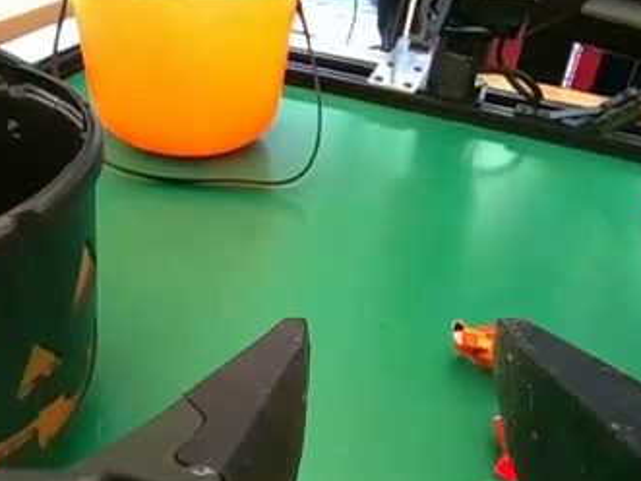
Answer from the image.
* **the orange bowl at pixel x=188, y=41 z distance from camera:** 41.6 cm
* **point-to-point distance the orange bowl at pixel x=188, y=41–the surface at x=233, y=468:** 39.5 cm
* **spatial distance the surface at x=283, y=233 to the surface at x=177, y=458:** 36.5 cm
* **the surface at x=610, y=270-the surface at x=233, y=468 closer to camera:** The surface at x=233, y=468
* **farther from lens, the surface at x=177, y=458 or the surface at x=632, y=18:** The surface at x=632, y=18
